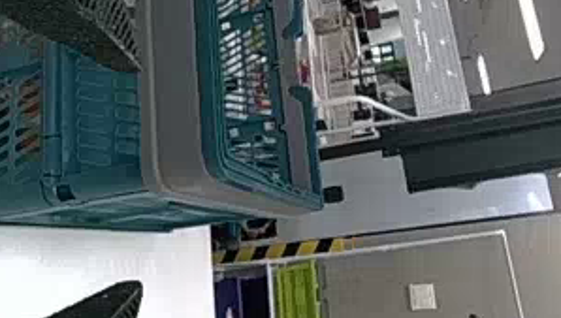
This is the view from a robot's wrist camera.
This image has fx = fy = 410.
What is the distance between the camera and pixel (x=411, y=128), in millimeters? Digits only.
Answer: 1506
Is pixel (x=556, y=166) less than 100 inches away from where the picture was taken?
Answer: Yes.
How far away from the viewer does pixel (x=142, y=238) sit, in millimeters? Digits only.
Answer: 563
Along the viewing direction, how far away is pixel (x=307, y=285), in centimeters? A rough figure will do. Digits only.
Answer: 193
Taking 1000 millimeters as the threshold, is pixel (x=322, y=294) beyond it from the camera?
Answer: Yes.
